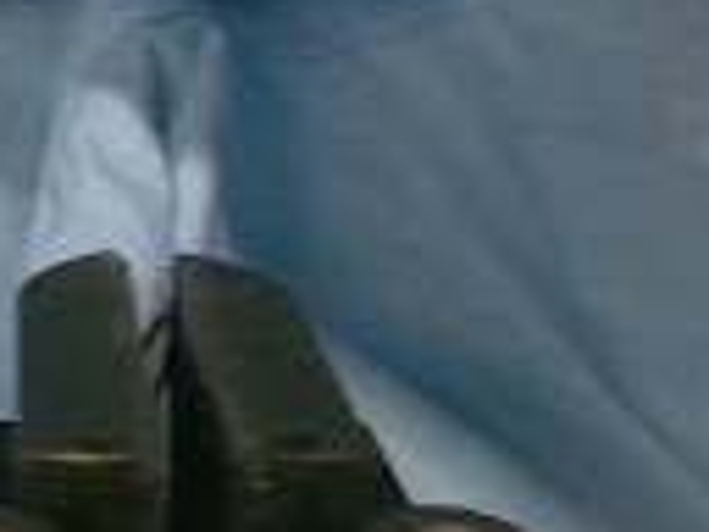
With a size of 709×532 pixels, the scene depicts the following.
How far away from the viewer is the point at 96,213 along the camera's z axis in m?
0.12

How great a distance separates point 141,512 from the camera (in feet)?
0.26

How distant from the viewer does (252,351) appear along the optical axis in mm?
92

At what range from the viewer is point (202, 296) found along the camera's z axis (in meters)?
0.10

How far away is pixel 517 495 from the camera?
6.46 inches

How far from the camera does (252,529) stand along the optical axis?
0.08m

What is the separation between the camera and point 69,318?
92 mm
